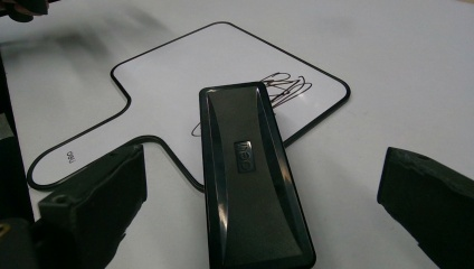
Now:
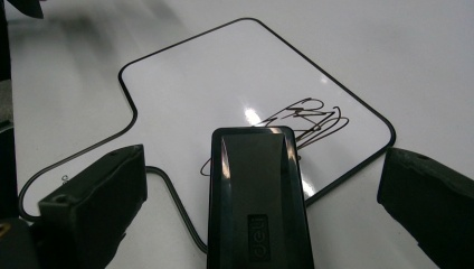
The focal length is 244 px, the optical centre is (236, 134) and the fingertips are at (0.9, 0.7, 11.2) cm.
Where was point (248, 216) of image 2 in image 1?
[235, 143]
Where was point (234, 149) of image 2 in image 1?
[218, 102]
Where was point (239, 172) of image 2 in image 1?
[224, 116]
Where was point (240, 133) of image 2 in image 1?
[222, 90]
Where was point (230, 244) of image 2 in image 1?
[223, 169]
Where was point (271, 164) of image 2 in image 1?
[249, 108]
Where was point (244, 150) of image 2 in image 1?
[226, 101]
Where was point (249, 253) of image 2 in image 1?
[238, 167]
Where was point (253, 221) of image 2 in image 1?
[239, 145]
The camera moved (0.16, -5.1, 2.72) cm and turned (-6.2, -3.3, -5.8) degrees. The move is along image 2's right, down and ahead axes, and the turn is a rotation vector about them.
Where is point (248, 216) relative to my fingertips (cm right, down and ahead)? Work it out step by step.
Same point in image 1: (235, 143)
Lens distortion: small
With the camera's turn undone = (235, 143) rotated by (6.2, 3.3, 5.8) degrees = (249, 117)
Shift in y = 117 − 216 = -99 px
Pixels from centre = 117 − 134 = -17 px
Depth = (focal length × move down − pixels from centre × move ahead) / shift = (244 × (-5.1) − (-17) × 2.72) / (-99) = (-1244.4 − (-46.24)) / (-99) = -1198.16 / (-99) = 12.1 cm
Right of the camera = (x − centre x) × depth / focal length = (248 − 236) × 12.1 / 244 = 0.6 cm
Down from the camera = (y − centre y) × depth / focal length = (216 − 134) × 12.1 / 244 = 4.1 cm
From the fingertips = (right, down, depth) − fingertips = (0.6, 4.1, 12.1) − (0.9, 0.7, 11.2) = (-0.3, 3.4, 0.9) cm
Between the fingers? no
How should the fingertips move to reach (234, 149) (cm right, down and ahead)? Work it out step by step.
Same point in image 1: (218, 102)
Lens distortion: small
With the camera's turn undone = (218, 102) rotated by (6.2, 3.3, 5.8) degrees = (237, 74)
Shift in y = 74 − 149 = -75 px
Pixels from centre = 74 − 134 = -60 px
Depth = (focal length × move down − pixels from centre × move ahead) / shift = (244 × (-5.1) − (-60) × 2.72) / (-75) = (-1244.4 − (-163.2)) / (-75) = -1081.2 / (-75) = 14.4 cm
Right of the camera = (x − centre x) × depth / focal length = (234 − 236) × 14.4 / 244 = -0.1 cm
Down from the camera = (y − centre y) × depth / focal length = (149 − 134) × 14.4 / 244 = 0.9 cm
From the fingertips = (right, down, depth) − fingertips = (-0.1, 0.9, 14.4) − (0.9, 0.7, 11.2) = (-1.0, 0.2, 3.2) cm
Between the fingers? no
